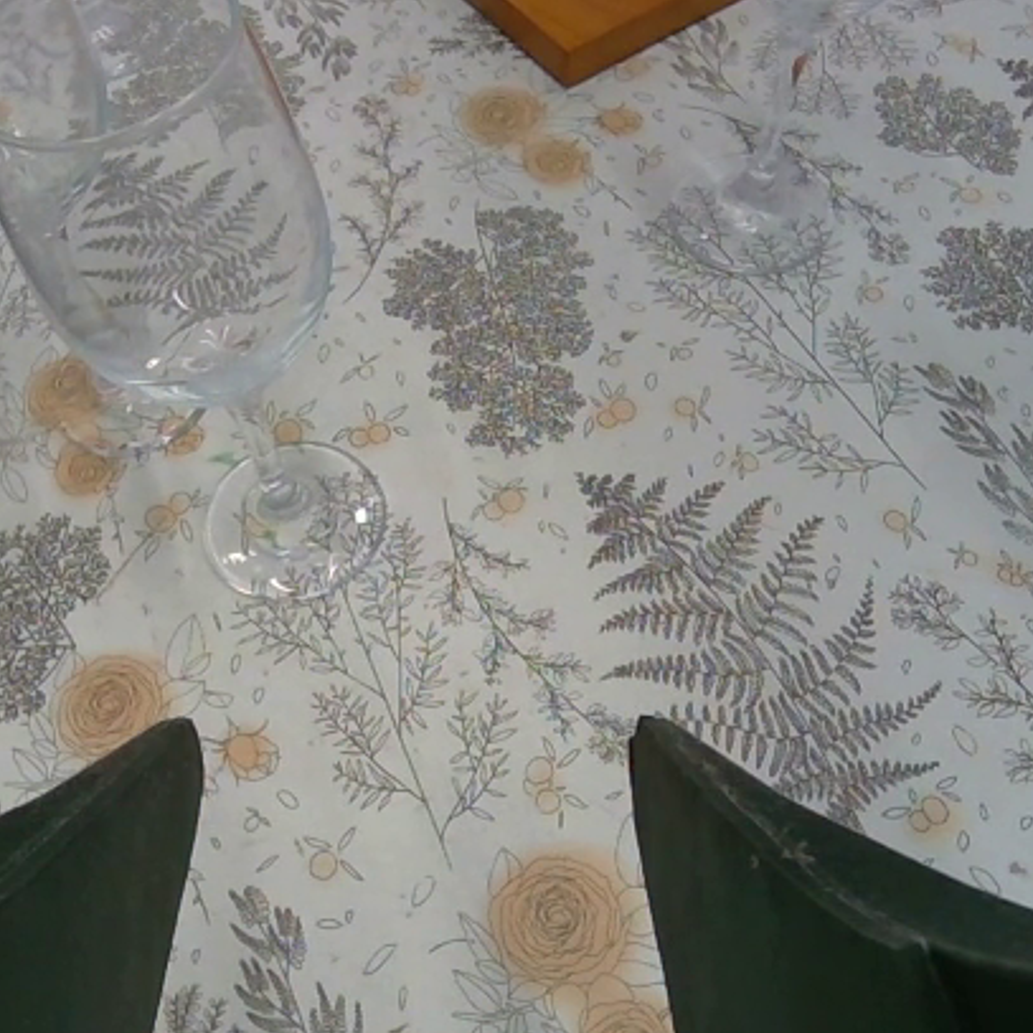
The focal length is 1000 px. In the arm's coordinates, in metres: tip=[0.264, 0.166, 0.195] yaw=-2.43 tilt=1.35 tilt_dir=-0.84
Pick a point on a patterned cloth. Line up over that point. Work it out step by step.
Patterned cloth: pixel (823, 508)
Going straight down, the gripper lands at: (460, 944)
Error right in the image ~ 0.135 m
Error up in the image ~ 0.152 m
Image right, in the arm's axes = (cos(yaw), sin(yaw)) = (cos(-2.43), sin(-2.43)) = (-0.757, -0.653)
Image up, in the arm's axes = (-sin(yaw), cos(yaw)) = (0.653, -0.757)
Move = error right * image right + error up * image up = 0.135 * (-0.757, -0.653) + 0.152 * (0.653, -0.757) = (-0.003, -0.203) m
New position = tip + move = (0.264, 0.166) + (-0.003, -0.203) = (0.261, -0.037) m
Distance to move = sqrt((-0.003)**2 + (-0.203)**2) = 0.203 m
Already lined up (within 0.02 m)? 0.203 >= 0.02, so no
